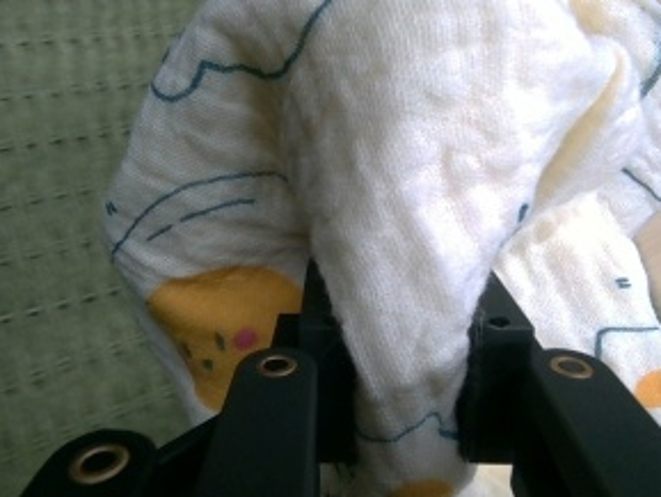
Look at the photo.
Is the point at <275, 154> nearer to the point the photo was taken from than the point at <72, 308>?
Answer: yes
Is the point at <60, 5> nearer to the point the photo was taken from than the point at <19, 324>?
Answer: no
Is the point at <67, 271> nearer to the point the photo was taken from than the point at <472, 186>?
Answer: no
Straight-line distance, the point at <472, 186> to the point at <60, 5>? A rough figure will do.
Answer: approx. 26 centimetres
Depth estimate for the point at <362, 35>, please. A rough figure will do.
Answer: approx. 8 centimetres
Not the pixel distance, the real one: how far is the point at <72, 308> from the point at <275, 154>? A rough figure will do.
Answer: approx. 17 centimetres
